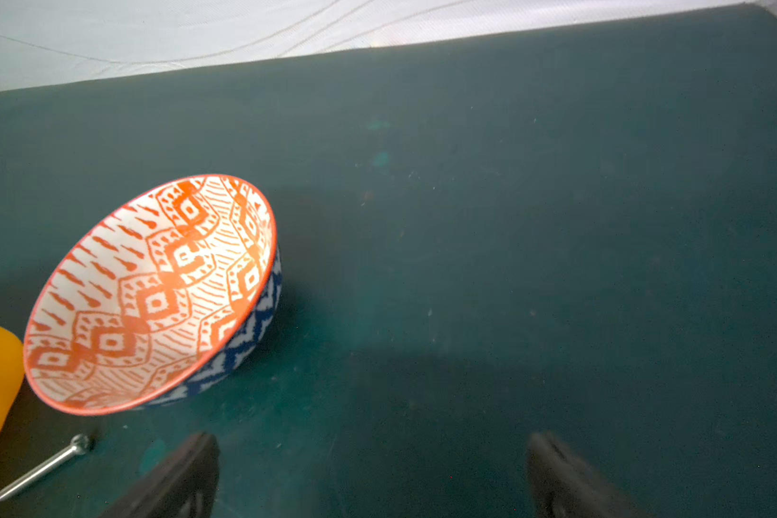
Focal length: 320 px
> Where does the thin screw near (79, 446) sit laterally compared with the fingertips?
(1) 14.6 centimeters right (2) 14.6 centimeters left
2
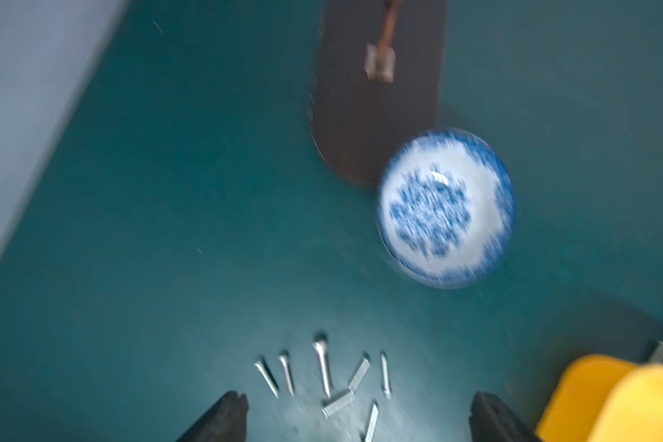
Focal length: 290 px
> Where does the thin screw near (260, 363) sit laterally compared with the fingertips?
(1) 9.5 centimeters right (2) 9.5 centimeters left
2
